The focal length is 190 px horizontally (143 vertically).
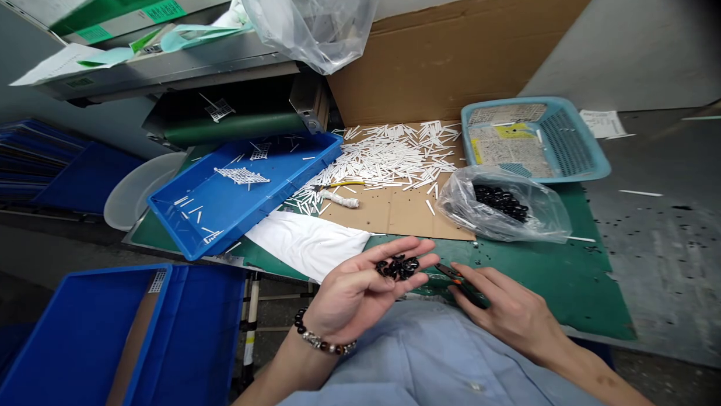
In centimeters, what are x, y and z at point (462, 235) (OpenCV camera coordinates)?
(21.1, 9.1, 40.5)

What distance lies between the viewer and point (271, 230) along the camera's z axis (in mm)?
481

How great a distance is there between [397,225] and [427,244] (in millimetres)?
217

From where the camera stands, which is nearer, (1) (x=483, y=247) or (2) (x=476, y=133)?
(1) (x=483, y=247)

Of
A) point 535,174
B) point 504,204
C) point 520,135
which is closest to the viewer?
point 504,204

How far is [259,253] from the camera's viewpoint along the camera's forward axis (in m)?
0.459

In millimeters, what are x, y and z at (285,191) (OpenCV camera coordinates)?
(-222, -44, 529)

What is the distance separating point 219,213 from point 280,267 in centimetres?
30.9

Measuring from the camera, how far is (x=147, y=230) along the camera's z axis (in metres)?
0.575

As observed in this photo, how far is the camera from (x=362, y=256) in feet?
0.692

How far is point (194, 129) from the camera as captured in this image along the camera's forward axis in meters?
0.472

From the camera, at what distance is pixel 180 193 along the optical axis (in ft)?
1.943

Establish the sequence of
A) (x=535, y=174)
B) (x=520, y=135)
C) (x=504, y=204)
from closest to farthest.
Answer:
(x=504, y=204) < (x=535, y=174) < (x=520, y=135)

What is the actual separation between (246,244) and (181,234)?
0.239 metres

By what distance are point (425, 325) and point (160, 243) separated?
2.597ft

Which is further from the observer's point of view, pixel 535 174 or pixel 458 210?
pixel 535 174

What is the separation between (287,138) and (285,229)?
0.423 meters

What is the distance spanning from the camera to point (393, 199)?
1.536 ft

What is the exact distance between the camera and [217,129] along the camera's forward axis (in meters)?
0.459

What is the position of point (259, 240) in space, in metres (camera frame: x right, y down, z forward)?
(-0.270, 0.134, 0.473)

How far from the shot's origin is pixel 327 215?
0.471 metres

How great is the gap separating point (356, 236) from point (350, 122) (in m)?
0.467
